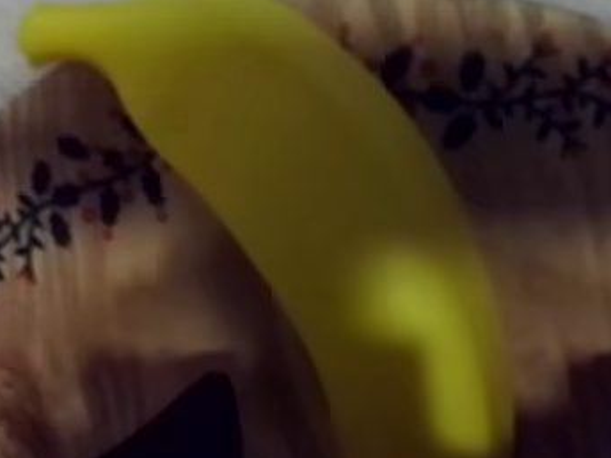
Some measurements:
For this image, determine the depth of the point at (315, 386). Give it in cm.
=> 14.5cm.
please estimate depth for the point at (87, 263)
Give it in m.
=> 0.147m.
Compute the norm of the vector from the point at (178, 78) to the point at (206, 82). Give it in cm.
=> 0.5cm.
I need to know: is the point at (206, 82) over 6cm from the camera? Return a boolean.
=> True
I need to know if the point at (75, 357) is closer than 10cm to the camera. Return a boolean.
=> False
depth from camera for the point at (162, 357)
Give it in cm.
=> 15.0cm.
